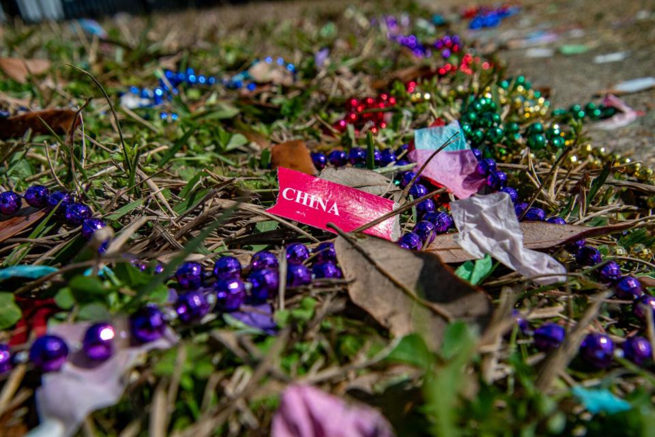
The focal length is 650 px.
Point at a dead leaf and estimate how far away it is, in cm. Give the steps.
Pixel: (530, 237)
Edge pixels: (428, 250), (634, 223)
Span in the image = √((634 − 428)² + (250 − 223)²) = 208 px
True span ≈ 5.3 cm
Distance from the camera = focal length × true span / span in the image = 650 × 5.3 / 208 = 16.6 cm
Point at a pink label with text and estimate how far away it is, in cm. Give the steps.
Pixel: (331, 204)
Edge pixels: (279, 192), (398, 224)
Span in the image = √((398 − 279)² + (224 − 192)²) = 123 px
True span ≈ 3.2 cm
Distance from the camera = focal length × true span / span in the image = 650 × 3.2 / 123 = 16.9 cm
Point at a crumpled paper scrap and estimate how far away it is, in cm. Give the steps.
Pixel: (501, 236)
Edge pixels: (456, 201), (562, 281)
Span in the image = √((562 − 456)² + (281 − 201)²) = 133 px
True span ≈ 3.3 cm
Distance from the camera = focal length × true span / span in the image = 650 × 3.3 / 133 = 16.1 cm
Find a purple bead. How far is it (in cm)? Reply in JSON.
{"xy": [99, 341], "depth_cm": 12.8}
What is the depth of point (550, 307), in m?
0.149
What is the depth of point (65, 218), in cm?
17.5
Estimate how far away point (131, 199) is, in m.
0.179
